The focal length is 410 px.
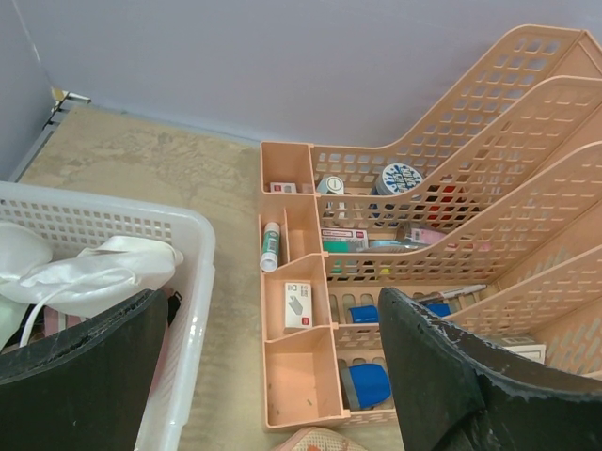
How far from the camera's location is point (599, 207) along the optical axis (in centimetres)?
39.5

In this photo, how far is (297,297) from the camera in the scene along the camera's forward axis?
0.454 meters

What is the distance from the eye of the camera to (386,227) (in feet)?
1.812

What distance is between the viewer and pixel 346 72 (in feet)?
1.715

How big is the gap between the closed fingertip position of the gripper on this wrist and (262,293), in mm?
308

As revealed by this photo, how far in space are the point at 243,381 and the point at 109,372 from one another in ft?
1.186

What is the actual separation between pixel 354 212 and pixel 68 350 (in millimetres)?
456

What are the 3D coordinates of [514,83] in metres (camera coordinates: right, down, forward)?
(0.244, -0.163, 0.467)

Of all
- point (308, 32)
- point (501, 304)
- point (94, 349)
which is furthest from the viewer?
point (308, 32)

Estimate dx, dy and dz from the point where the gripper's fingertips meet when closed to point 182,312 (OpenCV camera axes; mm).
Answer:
(-115, 66, 275)

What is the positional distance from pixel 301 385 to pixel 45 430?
39.4 centimetres

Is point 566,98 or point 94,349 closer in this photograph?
point 94,349

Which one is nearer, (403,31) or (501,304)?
(501,304)

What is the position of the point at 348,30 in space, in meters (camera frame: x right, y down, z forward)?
(0.055, -0.229, 0.477)

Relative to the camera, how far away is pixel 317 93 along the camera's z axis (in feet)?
1.826

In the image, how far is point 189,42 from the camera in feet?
1.709

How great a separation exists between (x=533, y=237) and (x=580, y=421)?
0.456 metres

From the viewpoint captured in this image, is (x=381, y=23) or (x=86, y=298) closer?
(x=86, y=298)

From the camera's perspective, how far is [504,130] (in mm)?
416

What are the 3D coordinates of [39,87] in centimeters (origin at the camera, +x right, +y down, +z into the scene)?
(-39.4, -20.8, 59.8)

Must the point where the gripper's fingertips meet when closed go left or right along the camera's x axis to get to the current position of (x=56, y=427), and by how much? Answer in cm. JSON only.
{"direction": "left", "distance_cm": 3.7}

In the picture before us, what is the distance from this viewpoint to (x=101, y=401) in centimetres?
9.4

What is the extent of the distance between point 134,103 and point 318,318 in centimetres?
44.3

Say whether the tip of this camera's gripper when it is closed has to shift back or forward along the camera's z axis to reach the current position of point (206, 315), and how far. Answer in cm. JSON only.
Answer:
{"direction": "forward", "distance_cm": 21.6}

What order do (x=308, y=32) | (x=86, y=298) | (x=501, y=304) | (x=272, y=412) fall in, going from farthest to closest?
(x=308, y=32) > (x=272, y=412) > (x=501, y=304) > (x=86, y=298)

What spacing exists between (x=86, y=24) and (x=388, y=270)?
50.1 cm

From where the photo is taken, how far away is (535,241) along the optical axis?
45.4 centimetres
